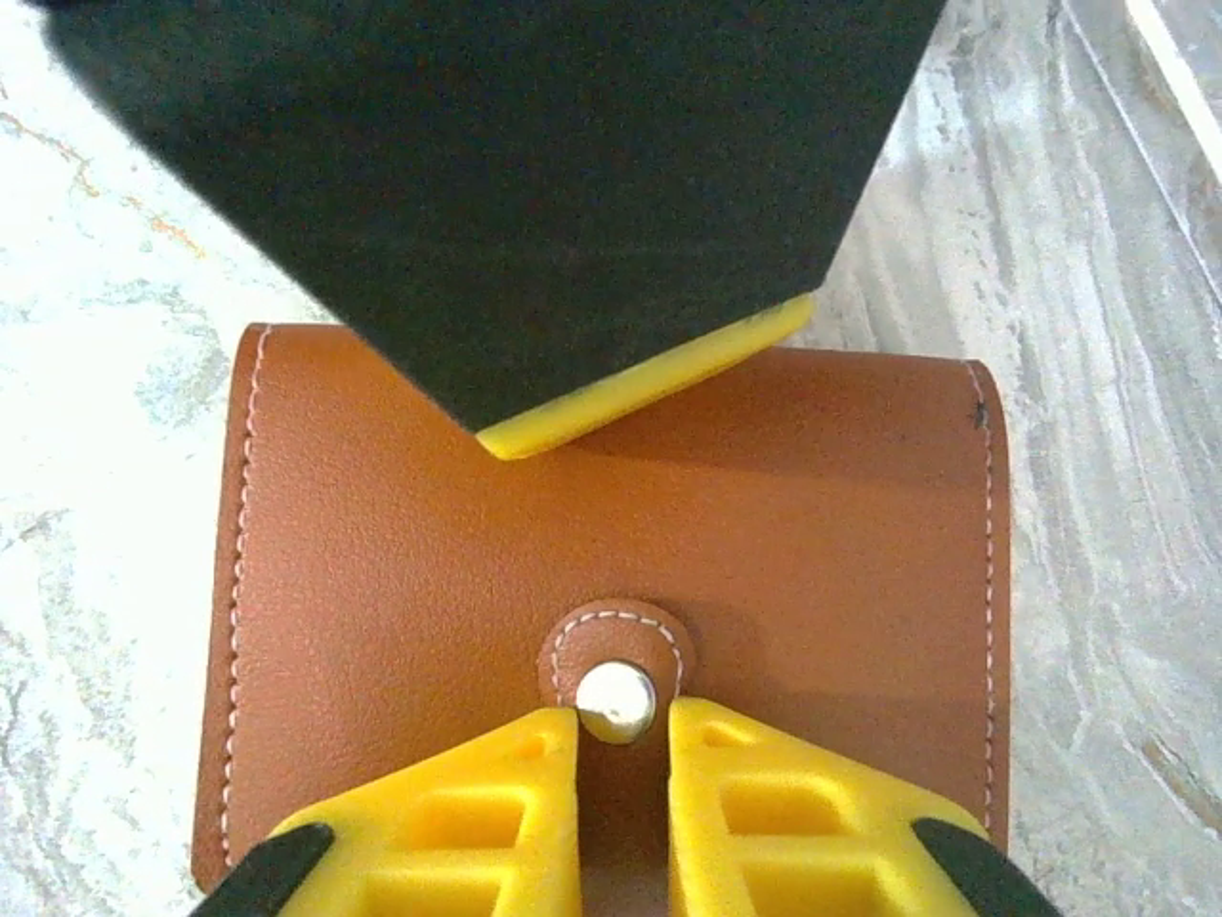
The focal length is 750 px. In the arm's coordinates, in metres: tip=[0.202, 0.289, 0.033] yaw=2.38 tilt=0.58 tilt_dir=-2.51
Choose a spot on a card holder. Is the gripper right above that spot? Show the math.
Card holder: pixel (382, 575)
Where the gripper would land: (621, 741)
Error right in the image ≈ -0.030 m
Error up in the image ≈ 0.021 m
Image right, in the arm's axes = (cos(yaw), sin(yaw)) = (cos(2.38), sin(2.38)) = (-0.724, 0.690)
Image up, in the arm's axes = (-sin(yaw), cos(yaw)) = (-0.690, -0.724)
Move = error right × image right + error up × image up = -0.030 × (-0.724, 0.690) + 0.021 × (-0.690, -0.724) = (0.007, -0.036) m
Target = tip + move = (0.202, 0.289) + (0.007, -0.036) = (0.209, 0.253) m
Length of the move = √(0.007² + (-0.036)²) = 0.037 m
Lined up (within 0.02 m)? 0.037 ≥ 0.02, so no
